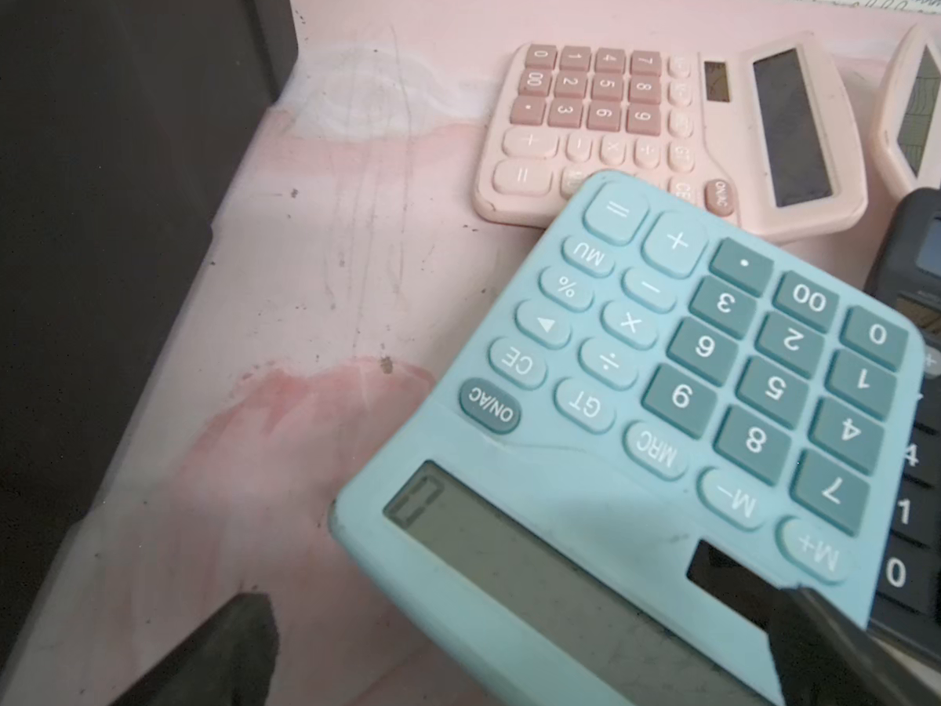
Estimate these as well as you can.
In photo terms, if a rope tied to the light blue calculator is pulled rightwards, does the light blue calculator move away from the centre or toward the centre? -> Away from the centre.
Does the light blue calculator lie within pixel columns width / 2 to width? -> Yes.
